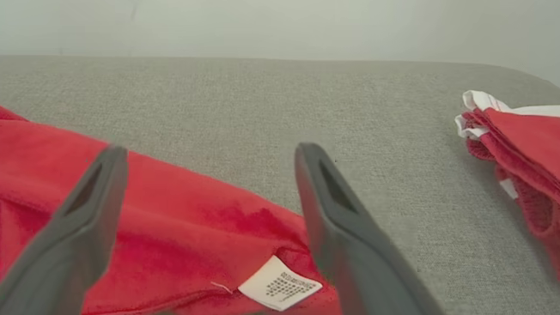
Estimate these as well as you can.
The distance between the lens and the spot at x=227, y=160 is 29.7 cm.
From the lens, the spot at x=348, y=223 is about 8.6 cm away.
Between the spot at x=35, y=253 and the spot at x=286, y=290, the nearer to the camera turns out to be the spot at x=35, y=253.
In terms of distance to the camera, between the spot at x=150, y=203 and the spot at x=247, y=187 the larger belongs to the spot at x=247, y=187.
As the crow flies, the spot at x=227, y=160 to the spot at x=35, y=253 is 22.7 cm.
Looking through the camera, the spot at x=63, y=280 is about 6.7 cm away.
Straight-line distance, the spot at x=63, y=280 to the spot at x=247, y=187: 21.0 cm.
